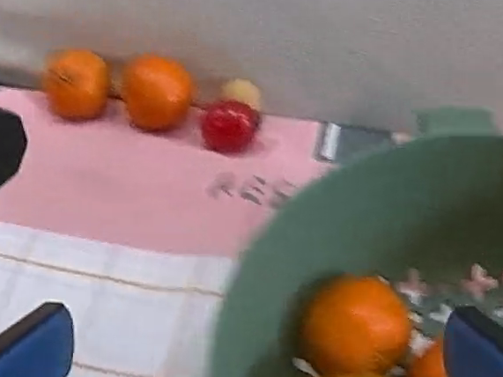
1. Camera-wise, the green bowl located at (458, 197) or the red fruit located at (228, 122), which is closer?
green bowl
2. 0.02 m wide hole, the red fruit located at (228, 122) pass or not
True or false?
False.
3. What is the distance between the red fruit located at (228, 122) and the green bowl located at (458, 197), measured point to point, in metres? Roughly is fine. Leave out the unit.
0.15
